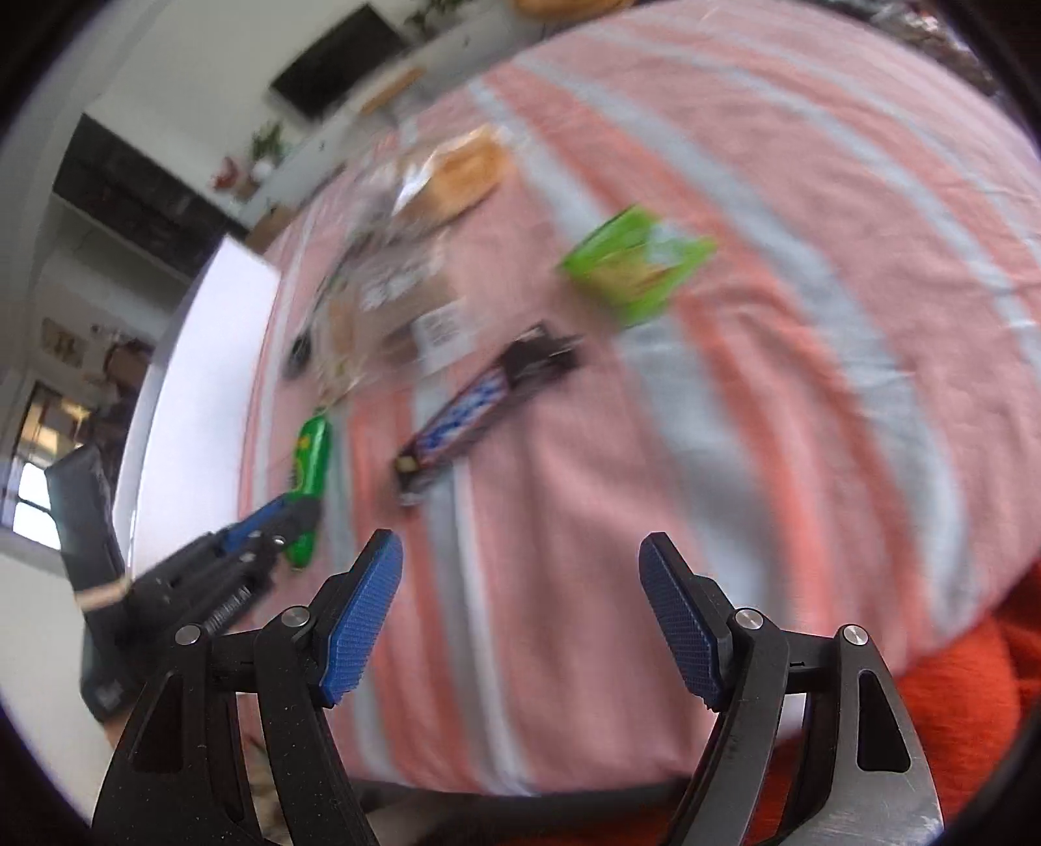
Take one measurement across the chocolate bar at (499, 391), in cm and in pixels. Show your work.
True size ≈ 10.2 cm
Endpoints: (395, 478), (567, 336)
Size in the image = √((567 - 395)² + (478 - 336)²) = 223 px
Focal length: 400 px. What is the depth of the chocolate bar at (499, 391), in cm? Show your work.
Distance = focal length · true size / size in the image = 400 · 10.2 / 223 = 18.3 cm
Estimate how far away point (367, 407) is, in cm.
22.9
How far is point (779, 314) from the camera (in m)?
0.129
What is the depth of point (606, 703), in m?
0.114
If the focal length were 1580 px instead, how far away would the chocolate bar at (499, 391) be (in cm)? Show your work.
Distance = focal length · true size / size in the image = 1580 · 10.2 / 223 = 72.3 cm
